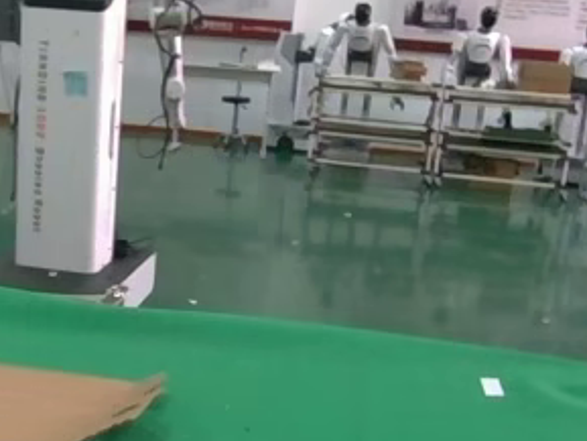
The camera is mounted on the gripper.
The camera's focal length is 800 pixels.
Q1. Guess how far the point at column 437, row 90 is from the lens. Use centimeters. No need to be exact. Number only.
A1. 590

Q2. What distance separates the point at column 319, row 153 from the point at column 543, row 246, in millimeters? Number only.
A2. 2148

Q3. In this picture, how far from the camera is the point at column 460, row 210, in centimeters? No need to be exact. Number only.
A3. 533

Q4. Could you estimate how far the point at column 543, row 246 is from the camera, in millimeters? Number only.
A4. 4597

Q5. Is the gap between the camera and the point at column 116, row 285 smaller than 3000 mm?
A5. Yes.

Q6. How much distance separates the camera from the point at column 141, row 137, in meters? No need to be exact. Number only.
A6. 6.21

